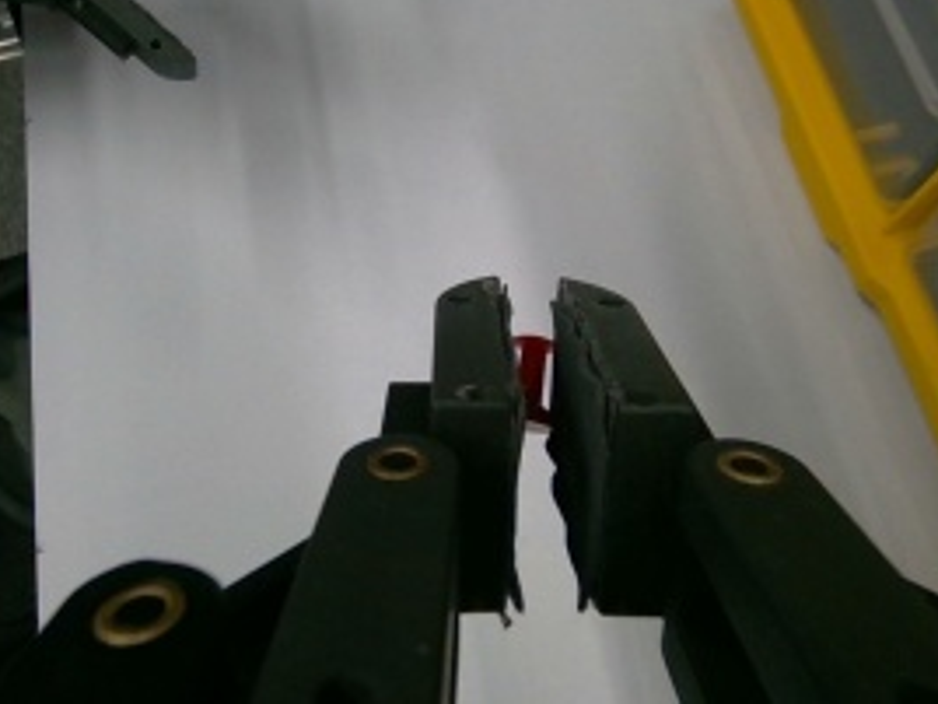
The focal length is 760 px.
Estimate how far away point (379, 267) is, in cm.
32.0
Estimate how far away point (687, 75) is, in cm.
33.7
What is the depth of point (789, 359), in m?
0.287
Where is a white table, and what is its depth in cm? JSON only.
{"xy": [411, 127], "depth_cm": 34.4}
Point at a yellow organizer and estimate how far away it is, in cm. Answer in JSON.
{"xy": [866, 232], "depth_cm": 27.7}
